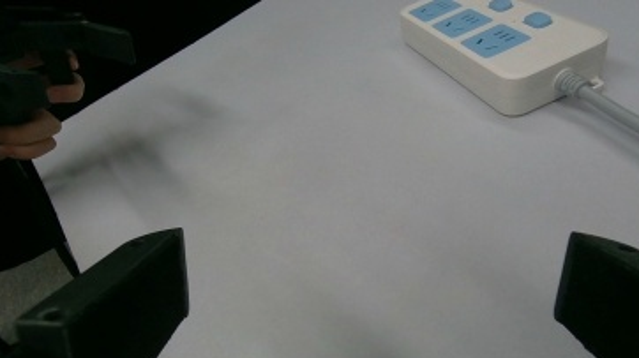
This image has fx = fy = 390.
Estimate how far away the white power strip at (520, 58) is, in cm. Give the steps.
Actual size ~ 12.5 cm
Edge pixels: (426, 58), (604, 58)
Apparent size = 604 - 426 = 178 px
Depth = focal length * actual size / apparent size = 390 * 12.5 / 178 = 27.4 cm
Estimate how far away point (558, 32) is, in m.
0.244
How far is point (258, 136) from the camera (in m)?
0.328
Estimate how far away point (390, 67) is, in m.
0.335
